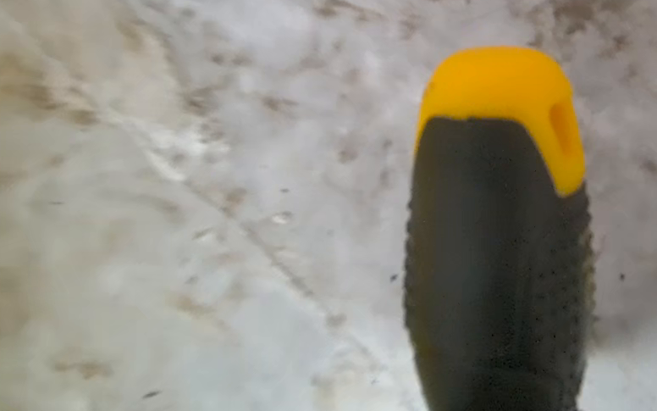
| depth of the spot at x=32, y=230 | 17.3 centimetres. |
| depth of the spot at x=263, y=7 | 14.0 centimetres. |
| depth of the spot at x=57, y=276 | 17.2 centimetres. |
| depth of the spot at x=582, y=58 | 11.3 centimetres. |
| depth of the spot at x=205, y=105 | 15.0 centimetres. |
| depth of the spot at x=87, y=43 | 16.0 centimetres. |
